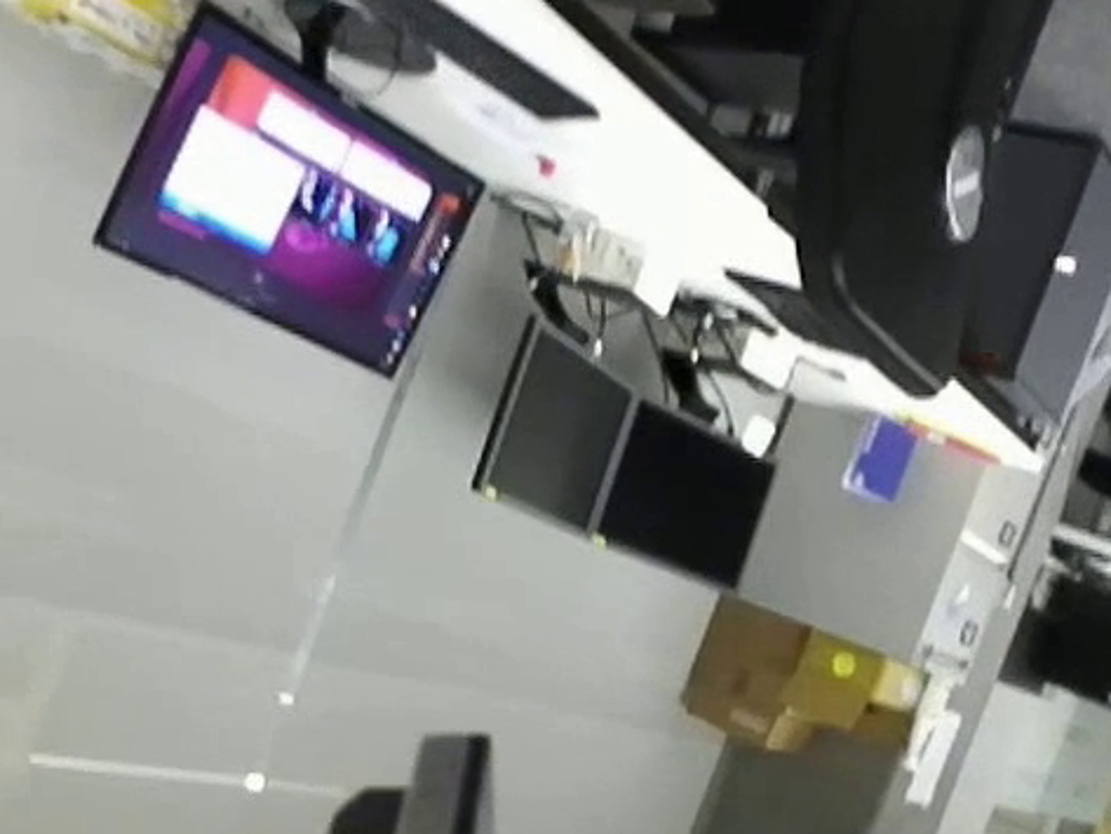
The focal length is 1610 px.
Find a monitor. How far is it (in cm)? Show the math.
Pixel: (292, 205)
Edges: (244, 306), (340, 94)
Apparent size = √((340 − 244)² + (306 − 94)²) = 233 px
Real size ≈ 35.0 cm
Depth = focal length × real size ÷ apparent size = 1610 × 35.0 ÷ 233 = 241.8 cm
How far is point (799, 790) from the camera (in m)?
4.61
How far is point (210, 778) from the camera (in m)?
3.15
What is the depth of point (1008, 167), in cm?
377.6
